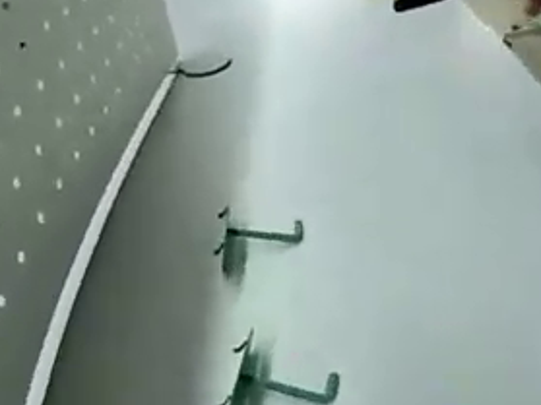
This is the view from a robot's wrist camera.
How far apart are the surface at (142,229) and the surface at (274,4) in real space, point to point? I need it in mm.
approximately 411 mm
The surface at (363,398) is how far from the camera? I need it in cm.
approximately 15.6 cm
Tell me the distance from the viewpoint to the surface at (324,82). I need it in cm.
approximately 34.3 cm
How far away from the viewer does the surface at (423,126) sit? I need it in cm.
approximately 28.2 cm
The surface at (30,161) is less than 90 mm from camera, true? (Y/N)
N
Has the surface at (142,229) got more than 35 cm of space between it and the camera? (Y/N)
N
